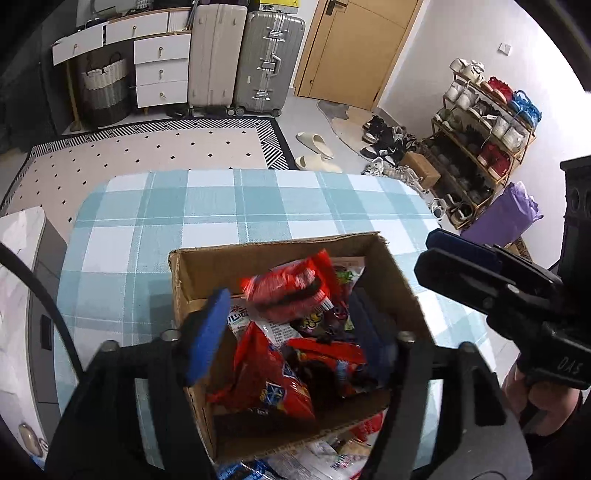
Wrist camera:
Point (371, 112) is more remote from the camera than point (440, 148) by 0.91 m.
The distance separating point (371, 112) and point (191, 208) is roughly 2.80 m.
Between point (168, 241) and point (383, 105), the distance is 3.05 m.
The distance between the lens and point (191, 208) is 0.36 m.
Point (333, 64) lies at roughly 1.93 m from the camera.
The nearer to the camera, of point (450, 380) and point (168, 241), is point (450, 380).
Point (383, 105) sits 2.45 m from the camera.
